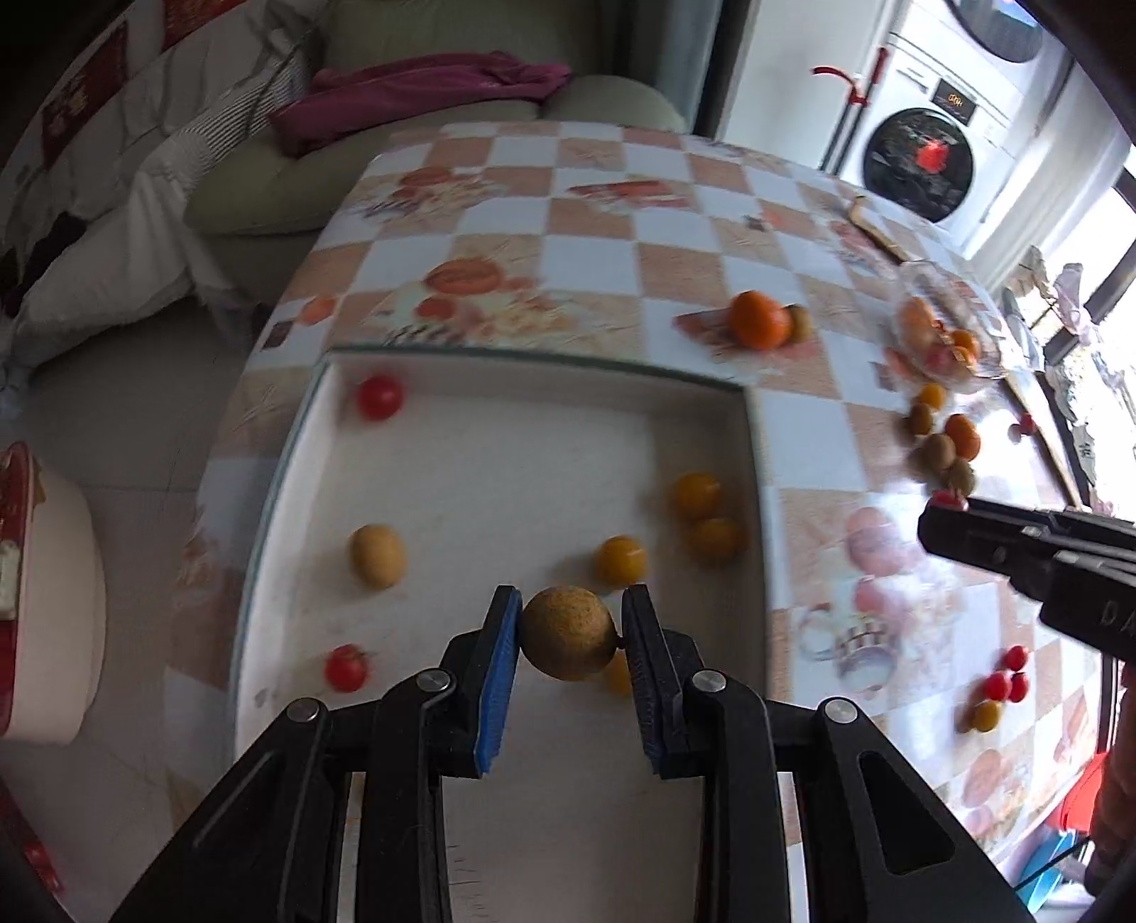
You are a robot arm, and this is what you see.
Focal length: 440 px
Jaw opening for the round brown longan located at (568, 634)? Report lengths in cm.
2.4 centimeters
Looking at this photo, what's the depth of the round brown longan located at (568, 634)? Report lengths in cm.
10.2 centimeters
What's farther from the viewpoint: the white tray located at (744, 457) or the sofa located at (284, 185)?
The sofa
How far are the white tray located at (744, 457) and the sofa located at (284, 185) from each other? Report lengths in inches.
33.3 inches
